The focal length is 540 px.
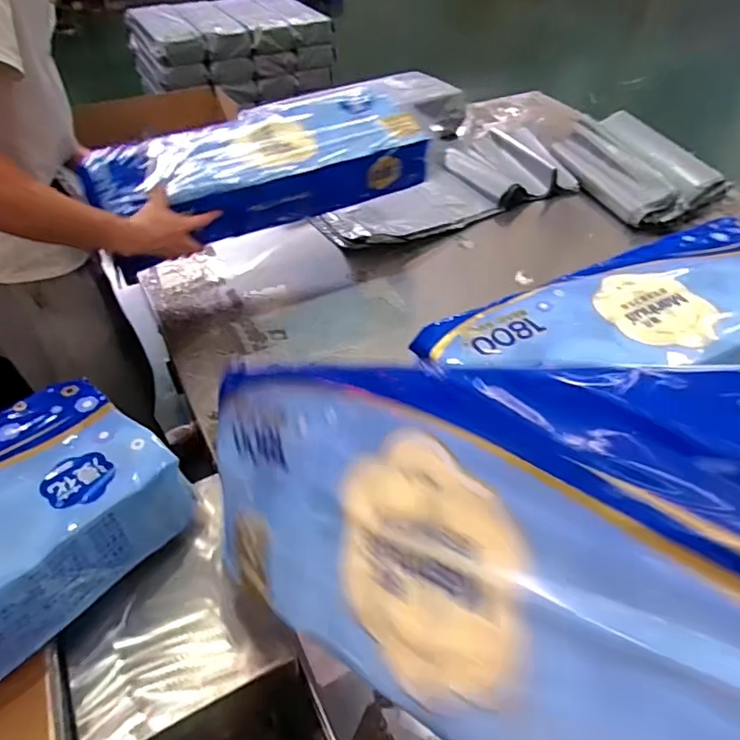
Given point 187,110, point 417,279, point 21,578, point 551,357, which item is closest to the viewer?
point 21,578

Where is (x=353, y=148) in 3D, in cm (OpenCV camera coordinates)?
(-3.0, -39.8, 96.3)

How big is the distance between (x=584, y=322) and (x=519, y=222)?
70.2cm

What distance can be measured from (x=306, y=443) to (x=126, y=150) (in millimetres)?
789

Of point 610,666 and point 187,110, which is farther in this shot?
point 187,110

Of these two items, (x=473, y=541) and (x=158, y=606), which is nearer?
(x=473, y=541)

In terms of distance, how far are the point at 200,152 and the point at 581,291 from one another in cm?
67.1

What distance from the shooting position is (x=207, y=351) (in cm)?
88.1

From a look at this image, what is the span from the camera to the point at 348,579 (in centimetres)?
34.9

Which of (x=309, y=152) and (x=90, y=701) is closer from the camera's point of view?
(x=90, y=701)

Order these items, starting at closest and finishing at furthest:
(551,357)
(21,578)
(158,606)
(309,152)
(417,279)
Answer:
(21,578) < (158,606) < (551,357) < (309,152) < (417,279)

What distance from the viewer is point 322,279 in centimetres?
105.4

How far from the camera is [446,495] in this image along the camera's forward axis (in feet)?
0.926

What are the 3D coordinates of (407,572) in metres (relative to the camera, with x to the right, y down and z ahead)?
(0.021, 0.117, 0.308)

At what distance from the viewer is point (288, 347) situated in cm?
90.6

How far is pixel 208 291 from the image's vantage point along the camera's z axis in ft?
3.295

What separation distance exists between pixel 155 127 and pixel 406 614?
1419 mm

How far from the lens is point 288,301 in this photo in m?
1.003

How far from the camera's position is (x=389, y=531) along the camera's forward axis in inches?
12.61

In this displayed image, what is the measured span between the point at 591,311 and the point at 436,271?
500mm

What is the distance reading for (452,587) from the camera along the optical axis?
278mm

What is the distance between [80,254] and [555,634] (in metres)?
0.903

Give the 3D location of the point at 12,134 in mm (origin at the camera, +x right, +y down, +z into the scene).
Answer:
(-455, -300, 684)
